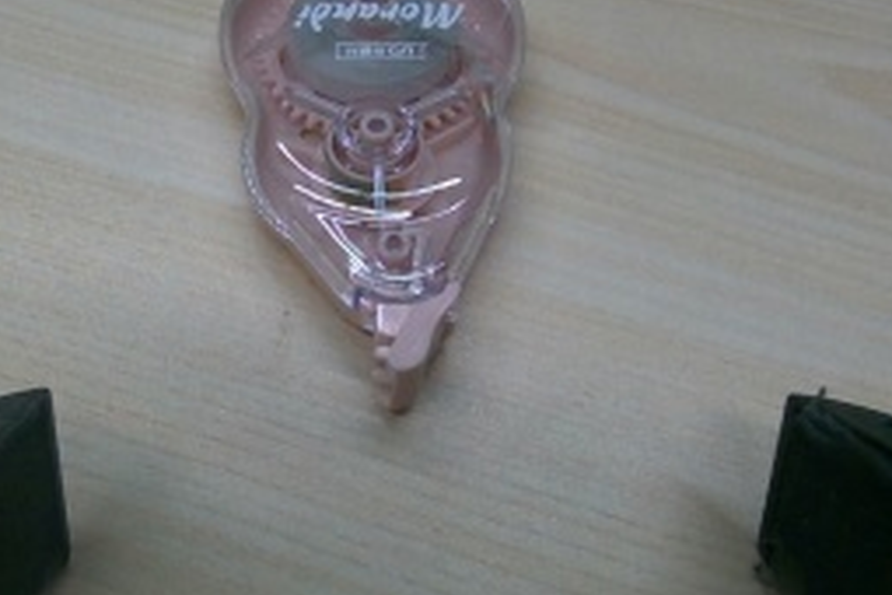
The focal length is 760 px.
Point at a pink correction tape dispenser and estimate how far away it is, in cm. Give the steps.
Position in the image: (369, 36)
Edge pixels: (246, 180), (505, 180)
Apparent size = 505 - 246 = 259 px
Physical size ~ 4.0 cm
Depth = focal length * physical size / apparent size = 760 * 4.0 / 259 = 11.7 cm
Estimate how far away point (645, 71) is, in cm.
14.1
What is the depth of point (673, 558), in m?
0.10
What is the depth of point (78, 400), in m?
0.11
